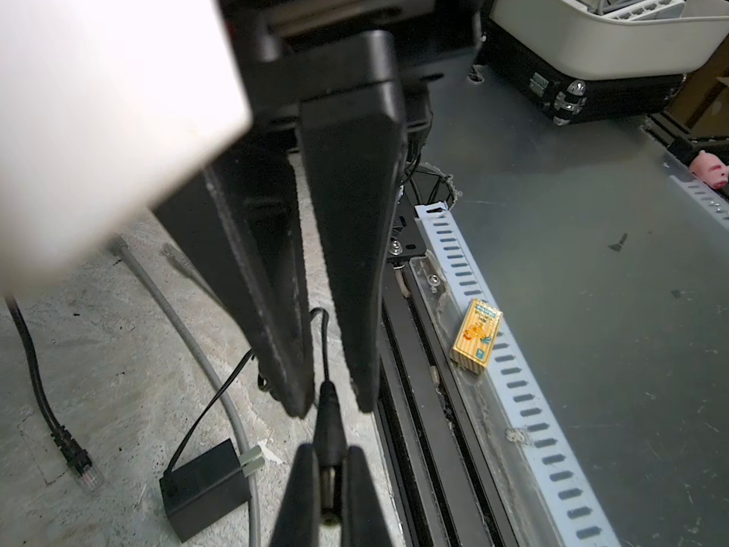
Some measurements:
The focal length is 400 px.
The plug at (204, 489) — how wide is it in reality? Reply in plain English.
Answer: 4.2 cm or so.
